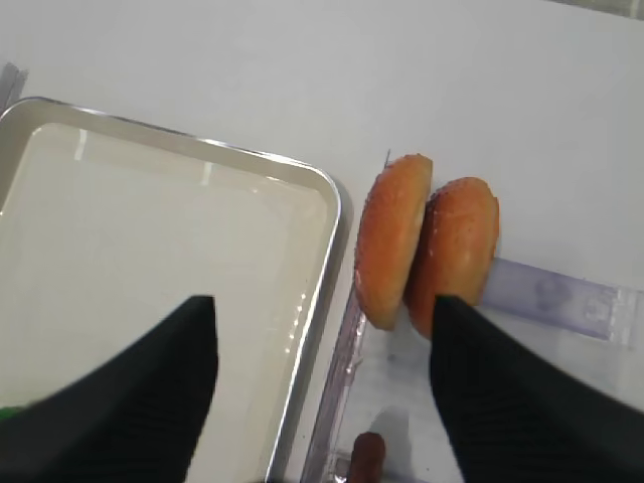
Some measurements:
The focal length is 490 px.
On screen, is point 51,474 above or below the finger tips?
Below.

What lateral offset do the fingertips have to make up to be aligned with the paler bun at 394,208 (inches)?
1.3 inches to the right.

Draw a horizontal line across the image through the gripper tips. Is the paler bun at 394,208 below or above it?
Above.

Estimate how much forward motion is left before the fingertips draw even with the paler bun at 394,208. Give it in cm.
Around 10.7 centimetres.

